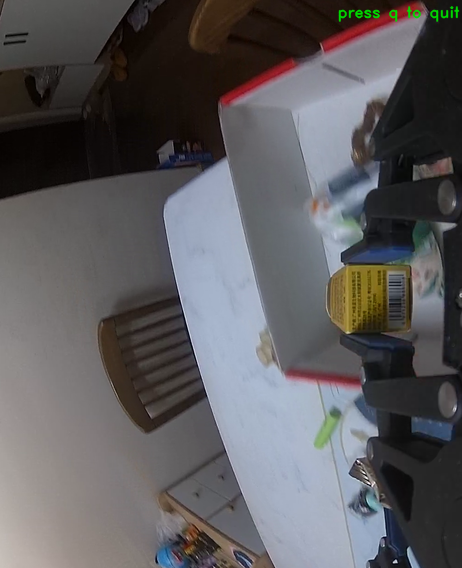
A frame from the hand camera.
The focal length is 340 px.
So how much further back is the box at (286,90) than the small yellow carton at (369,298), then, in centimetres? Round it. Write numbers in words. Sixteen centimetres.
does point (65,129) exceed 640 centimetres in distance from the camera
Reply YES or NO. NO.
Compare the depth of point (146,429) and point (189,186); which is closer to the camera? Point (189,186).
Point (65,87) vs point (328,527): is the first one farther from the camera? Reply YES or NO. YES.
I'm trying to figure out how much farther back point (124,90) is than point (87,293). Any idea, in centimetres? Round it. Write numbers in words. Ninety-two centimetres.
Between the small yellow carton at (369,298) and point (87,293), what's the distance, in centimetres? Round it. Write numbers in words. One hundred twenty-two centimetres.
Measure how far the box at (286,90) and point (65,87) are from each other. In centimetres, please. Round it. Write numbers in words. Two hundred sixty-seven centimetres.
